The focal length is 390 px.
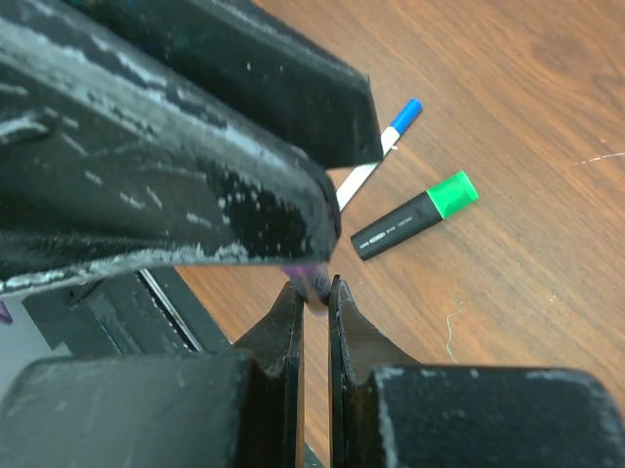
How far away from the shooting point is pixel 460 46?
1.042 ft

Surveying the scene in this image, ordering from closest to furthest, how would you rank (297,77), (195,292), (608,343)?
(297,77)
(608,343)
(195,292)

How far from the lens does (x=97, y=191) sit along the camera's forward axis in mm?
51

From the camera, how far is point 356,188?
0.329 meters

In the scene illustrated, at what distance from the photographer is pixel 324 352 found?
0.336 m

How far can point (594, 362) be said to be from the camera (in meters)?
0.285

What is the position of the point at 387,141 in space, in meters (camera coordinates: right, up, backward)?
(0.056, 0.083, -0.322)

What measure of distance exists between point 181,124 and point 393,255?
296mm

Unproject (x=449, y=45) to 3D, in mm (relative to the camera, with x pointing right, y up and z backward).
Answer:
(109, 164, -320)

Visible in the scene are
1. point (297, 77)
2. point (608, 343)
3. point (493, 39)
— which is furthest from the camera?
point (493, 39)

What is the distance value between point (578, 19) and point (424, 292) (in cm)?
24.7

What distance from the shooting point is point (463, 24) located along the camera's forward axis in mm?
318

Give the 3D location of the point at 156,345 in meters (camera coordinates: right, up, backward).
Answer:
(-0.159, -0.103, -0.372)

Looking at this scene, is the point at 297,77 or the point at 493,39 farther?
the point at 493,39

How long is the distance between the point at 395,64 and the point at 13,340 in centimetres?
48.4

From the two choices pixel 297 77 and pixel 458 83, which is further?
pixel 458 83

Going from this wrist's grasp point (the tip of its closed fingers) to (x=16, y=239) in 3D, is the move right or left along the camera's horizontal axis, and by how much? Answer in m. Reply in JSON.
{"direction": "left", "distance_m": 0.051}

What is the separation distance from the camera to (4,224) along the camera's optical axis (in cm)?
6.4

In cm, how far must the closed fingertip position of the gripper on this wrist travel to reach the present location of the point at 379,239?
17.4

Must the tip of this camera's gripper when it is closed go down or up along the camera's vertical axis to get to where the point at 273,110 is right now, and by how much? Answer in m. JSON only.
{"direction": "up", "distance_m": 0.036}

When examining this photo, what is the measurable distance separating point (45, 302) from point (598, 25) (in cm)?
56.7

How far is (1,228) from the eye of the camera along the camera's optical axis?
0.214 ft

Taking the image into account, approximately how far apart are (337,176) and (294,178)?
0.297 metres

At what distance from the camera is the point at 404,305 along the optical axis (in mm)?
321

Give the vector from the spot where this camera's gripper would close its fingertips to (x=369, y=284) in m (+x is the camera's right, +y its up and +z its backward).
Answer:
(0.044, -0.020, -0.179)

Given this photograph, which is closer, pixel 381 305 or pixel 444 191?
pixel 444 191
